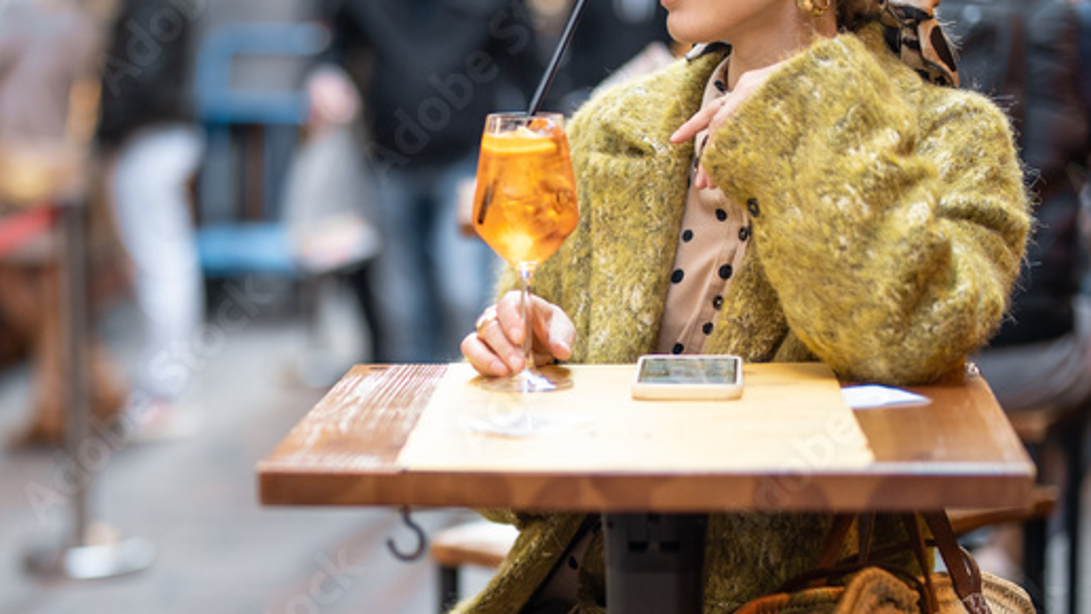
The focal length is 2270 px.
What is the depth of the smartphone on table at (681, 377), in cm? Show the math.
Edge pixels: (634, 377), (743, 377)
Actual span: about 10.9 cm
Apparent span = 743 - 634 = 109 px
Distance from the camera = focal length * actual span / apparent span = 2270 * 10.9 / 109 = 227.0 cm
